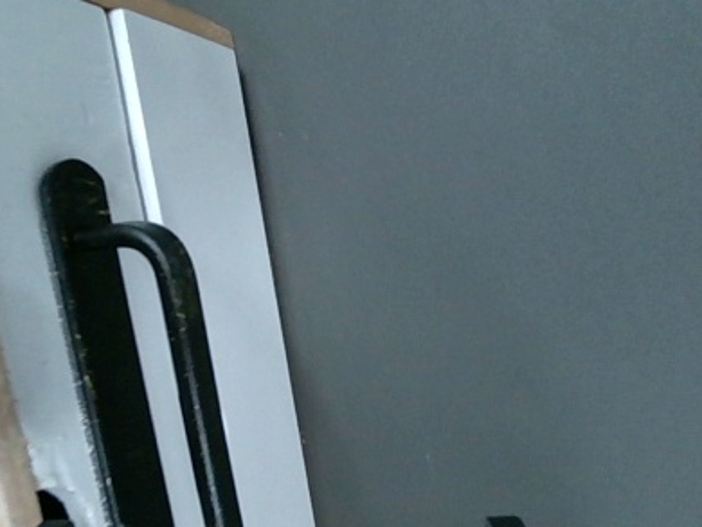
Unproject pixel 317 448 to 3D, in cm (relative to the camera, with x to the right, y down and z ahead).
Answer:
(-1.8, 10.0, 37.0)

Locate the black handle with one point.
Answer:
(186, 455)

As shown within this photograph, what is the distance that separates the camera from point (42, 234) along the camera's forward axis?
0.634 feet

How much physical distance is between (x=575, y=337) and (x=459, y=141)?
108 millimetres

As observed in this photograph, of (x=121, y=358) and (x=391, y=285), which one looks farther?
(x=391, y=285)

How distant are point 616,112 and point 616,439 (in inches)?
6.04

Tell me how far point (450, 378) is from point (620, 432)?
3.30 inches

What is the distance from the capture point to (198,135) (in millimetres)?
289

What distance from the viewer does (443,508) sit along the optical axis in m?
0.359

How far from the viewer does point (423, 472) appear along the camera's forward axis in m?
0.359

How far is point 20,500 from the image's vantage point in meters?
0.169

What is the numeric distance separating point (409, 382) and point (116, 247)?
19.1 centimetres

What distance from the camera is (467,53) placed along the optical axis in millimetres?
328

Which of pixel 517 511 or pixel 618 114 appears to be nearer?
pixel 618 114

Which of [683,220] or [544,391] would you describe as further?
[544,391]

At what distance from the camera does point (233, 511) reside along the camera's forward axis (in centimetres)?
21.3

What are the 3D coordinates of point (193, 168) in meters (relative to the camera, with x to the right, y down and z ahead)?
(-0.063, -0.038, 0.279)

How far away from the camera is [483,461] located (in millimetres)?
351
